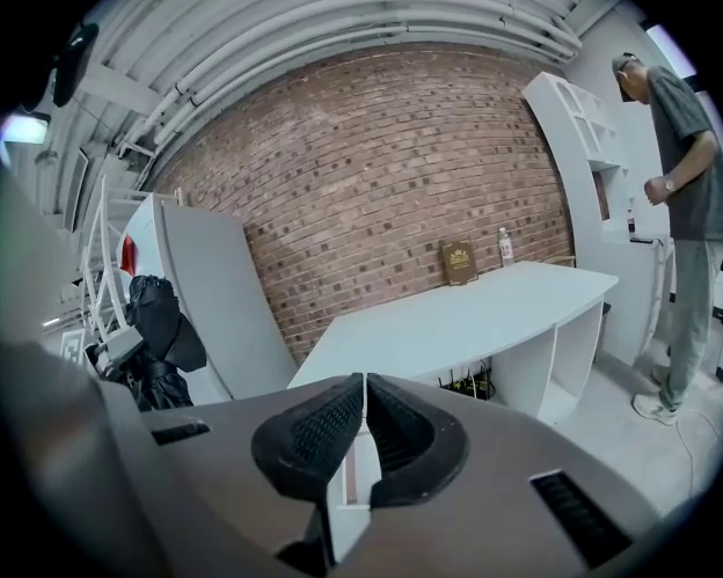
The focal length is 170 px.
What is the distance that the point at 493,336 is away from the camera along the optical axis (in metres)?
0.38

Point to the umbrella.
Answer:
(158, 328)

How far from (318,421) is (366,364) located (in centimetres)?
44.8

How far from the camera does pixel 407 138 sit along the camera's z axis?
76.4cm

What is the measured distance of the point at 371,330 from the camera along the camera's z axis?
687 mm

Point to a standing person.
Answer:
(686, 163)

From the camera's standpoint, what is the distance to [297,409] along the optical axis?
0.206ft

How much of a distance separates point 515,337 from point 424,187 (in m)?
0.82

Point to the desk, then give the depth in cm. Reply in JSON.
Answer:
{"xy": [455, 321], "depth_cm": 53.2}

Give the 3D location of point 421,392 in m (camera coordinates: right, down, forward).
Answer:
(0.030, 0.053, 0.079)

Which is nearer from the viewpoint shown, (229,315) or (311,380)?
(311,380)

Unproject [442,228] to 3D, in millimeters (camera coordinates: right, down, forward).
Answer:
(433, -325, 860)

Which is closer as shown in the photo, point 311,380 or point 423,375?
point 423,375

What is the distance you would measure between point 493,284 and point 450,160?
0.71m

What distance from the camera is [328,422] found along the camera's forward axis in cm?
7.0

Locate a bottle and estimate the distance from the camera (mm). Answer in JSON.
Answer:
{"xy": [504, 243], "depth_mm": 804}

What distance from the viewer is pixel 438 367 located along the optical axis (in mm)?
365

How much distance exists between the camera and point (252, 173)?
855mm

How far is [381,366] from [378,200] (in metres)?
0.79

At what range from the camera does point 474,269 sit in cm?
79.2

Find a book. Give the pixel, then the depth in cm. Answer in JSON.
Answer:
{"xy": [460, 260], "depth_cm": 80.5}

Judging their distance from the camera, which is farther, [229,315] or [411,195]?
[411,195]
